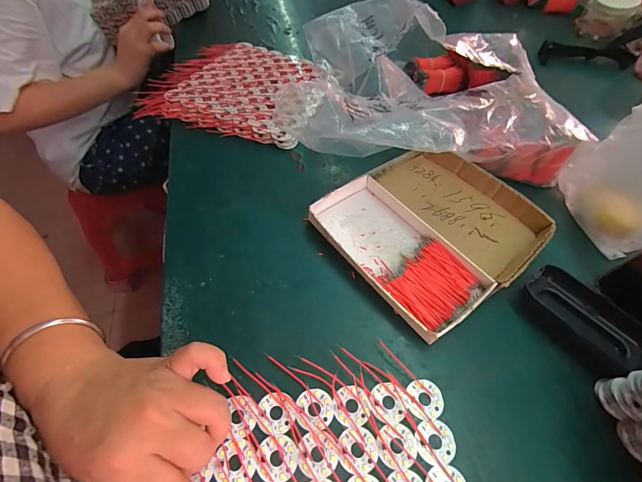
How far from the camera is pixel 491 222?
38.4 cm

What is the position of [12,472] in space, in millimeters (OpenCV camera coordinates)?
(-160, 120, 174)

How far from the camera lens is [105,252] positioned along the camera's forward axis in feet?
3.611

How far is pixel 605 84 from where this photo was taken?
22.06 inches

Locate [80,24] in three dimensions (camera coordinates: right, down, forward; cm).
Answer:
(-45.8, -41.1, 64.0)

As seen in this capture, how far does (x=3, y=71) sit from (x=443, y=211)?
2.363 feet

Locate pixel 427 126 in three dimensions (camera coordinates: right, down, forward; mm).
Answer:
(120, -129, 379)

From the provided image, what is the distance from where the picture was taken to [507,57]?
47.5 centimetres

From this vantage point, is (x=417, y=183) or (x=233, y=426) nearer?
(x=233, y=426)

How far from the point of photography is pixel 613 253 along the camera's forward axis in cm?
36.1

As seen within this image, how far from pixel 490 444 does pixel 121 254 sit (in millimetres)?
1169

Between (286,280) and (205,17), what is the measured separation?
598 millimetres

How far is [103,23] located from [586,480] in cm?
96.2

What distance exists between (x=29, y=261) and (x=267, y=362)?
0.218 m

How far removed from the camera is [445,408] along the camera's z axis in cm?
27.6

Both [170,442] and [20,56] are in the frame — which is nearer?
[170,442]

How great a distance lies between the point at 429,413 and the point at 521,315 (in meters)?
0.138

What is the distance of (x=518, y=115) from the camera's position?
1.294 ft

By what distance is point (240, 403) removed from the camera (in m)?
0.273

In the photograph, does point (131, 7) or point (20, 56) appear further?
point (131, 7)

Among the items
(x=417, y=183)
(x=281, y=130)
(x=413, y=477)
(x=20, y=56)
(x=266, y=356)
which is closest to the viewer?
(x=413, y=477)

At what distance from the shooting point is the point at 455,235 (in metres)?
0.377

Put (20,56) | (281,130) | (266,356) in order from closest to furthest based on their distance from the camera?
1. (266,356)
2. (281,130)
3. (20,56)
